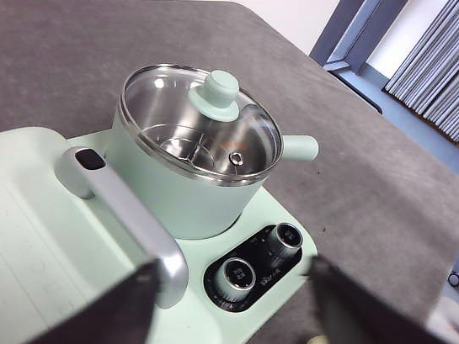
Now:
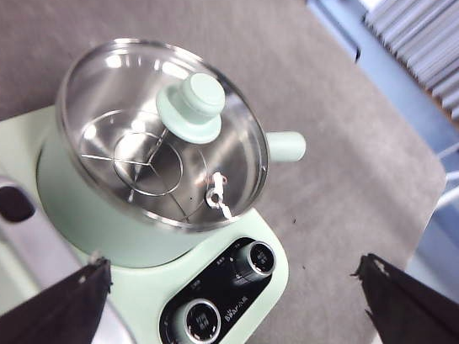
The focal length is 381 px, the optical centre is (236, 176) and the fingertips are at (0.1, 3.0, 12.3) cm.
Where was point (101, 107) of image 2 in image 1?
[151, 121]
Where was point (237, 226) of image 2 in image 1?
[265, 213]
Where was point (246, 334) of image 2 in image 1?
[281, 298]
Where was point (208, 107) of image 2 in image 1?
[226, 89]
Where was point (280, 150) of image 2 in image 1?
[294, 149]
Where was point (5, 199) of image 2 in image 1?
[85, 156]
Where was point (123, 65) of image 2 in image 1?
[164, 86]
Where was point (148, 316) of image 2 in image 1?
[194, 274]
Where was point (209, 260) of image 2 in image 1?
[243, 239]
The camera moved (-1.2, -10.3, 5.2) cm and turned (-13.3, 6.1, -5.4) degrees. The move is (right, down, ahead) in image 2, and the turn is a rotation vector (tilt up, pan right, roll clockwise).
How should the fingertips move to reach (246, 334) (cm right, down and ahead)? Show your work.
In image 1: (281, 298)
Lens distortion: small
With the camera's turn undone = (281, 298) rotated by (13.3, -6.1, 5.4) degrees = (232, 207)
Disparity in y = 207 - 334 = -127 px
Pixels from centre = 207 - 176 = 31 px
Depth = (focal length * move down - pixels from centre * move ahead) / disparity = (381 * (-10.3) - 31 * 5.2) / (-127) = (-3924.3 - 161.2) / (-127) = -4085.5 / (-127) = 32.2 cm
Right of the camera = (x - centre x) * depth / focal length = (246 - 236) * 32.2 / 381 = 0.8 cm
Down from the camera = (y - centre y) * depth / focal length = (334 - 176) * 32.2 / 381 = 13.4 cm
From the fingertips = (right, down, depth) - fingertips = (0.8, 13.4, 32.2) - (0.1, 3.0, 12.3) = (0.7, 10.4, 19.9) cm
Between the fingers? no
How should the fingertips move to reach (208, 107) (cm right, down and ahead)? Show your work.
In image 1: (226, 89)
Lens distortion: small
With the camera's turn undone = (226, 89) rotated by (13.3, -6.1, 5.4) degrees = (196, -15)
Disparity in y = -15 - 107 = -122 px
Pixels from centre = -15 - 176 = -191 px
Depth = (focal length * move down - pixels from centre * move ahead) / disparity = (381 * (-10.3) - (-191) * 5.2) / (-122) = (-3924.3 - (-993.2)) / (-122) = -2931.1 / (-122) = 24.0 cm
Right of the camera = (x - centre x) * depth / focal length = (208 - 236) * 24.0 / 381 = -1.8 cm
Down from the camera = (y - centre y) * depth / focal length = (107 - 176) * 24.0 / 381 = -4.3 cm
From the fingertips = (right, down, depth) - fingertips = (-1.8, -4.3, 24.0) - (0.1, 3.0, 12.3) = (-1.9, -7.3, 11.7) cm
Between the fingers? no
